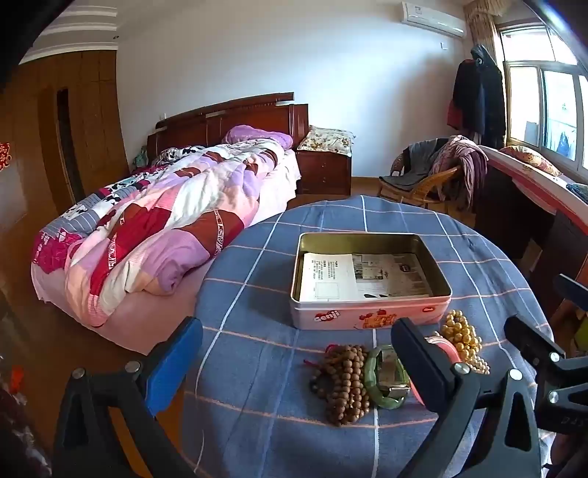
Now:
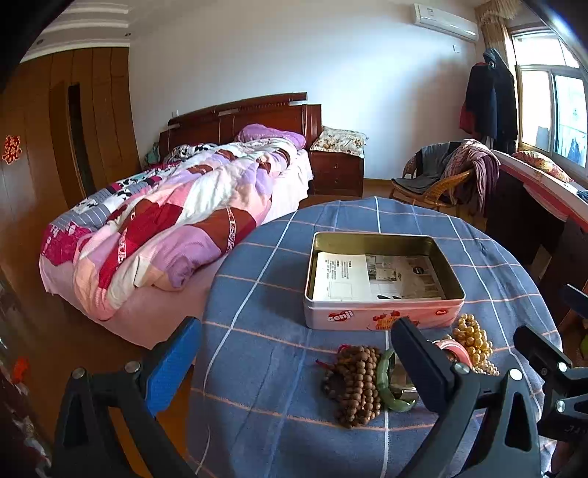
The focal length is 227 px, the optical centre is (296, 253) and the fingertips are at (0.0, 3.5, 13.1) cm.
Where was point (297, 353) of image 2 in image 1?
[285, 354]
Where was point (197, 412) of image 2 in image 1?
[190, 414]
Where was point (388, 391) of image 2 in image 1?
[376, 388]
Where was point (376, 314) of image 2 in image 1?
[362, 313]
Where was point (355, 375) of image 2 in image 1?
[343, 374]
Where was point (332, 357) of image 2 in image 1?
[319, 357]
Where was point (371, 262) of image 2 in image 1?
[358, 261]
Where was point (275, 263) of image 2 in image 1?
[262, 264]
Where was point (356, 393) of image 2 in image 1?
[344, 391]
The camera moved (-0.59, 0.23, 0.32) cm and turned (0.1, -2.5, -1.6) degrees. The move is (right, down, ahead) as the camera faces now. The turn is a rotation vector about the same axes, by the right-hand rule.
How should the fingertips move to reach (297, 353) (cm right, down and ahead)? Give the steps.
Match in image 1: (285, 354)
Lens distortion: small
With the camera's turn undone = (285, 354) rotated by (-0.1, 2.5, 1.6) degrees = (292, 354)
Parallax in x = 292 − 297 = -5 px, too small to triangulate
Depth ≈ 22.3 cm
Right of the camera ≈ 0.1 cm
Down from the camera ≈ 10.5 cm
Offset = (right, down, depth) − fingertips = (0.1, 10.5, 22.3) − (0.0, 3.5, 13.1) = (0.1, 7.0, 9.2) cm
Is that point where the fingertips would close? no
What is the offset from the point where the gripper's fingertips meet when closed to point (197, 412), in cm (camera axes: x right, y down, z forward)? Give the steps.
Match in image 1: (190, 414)
Lens distortion: too large to triangulate
Depth ≈ 15.6 cm
Right of the camera ≈ -9.2 cm
Down from the camera ≈ 14.7 cm
Offset = (right, down, depth) − fingertips = (-9.2, 14.7, 15.6) − (0.0, 3.5, 13.1) = (-9.2, 11.2, 2.5) cm
Is that point where the fingertips would close? no
